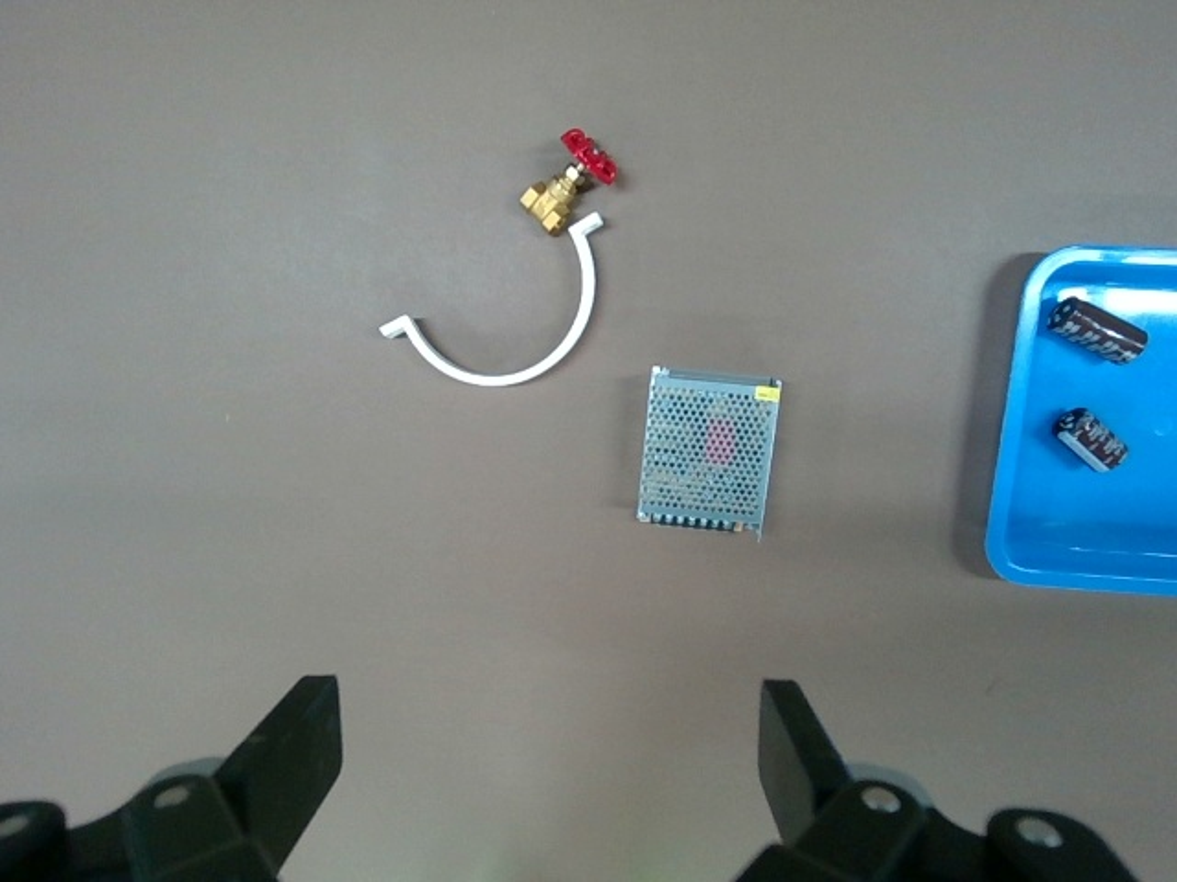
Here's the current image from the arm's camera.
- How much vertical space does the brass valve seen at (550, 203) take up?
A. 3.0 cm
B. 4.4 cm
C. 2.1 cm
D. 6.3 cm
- B
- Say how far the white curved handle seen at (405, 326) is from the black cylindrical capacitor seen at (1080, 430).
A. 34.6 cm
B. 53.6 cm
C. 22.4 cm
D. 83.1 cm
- B
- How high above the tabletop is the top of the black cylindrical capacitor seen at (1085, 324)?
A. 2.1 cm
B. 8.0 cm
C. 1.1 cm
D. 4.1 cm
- D
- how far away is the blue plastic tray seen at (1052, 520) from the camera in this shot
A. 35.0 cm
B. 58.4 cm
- B
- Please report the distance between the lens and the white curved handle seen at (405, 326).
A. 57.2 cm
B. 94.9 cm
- A
